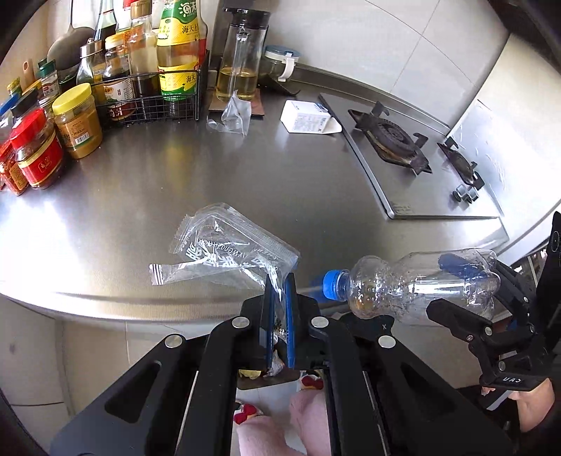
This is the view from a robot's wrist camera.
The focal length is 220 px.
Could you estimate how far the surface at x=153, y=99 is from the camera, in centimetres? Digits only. 25.5
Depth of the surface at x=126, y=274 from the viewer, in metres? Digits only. 0.172
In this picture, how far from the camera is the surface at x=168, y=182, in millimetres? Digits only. 240
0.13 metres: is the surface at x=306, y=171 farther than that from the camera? Yep
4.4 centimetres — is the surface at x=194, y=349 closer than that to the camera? Nope
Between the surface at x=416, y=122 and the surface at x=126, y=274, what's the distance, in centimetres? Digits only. 94.9
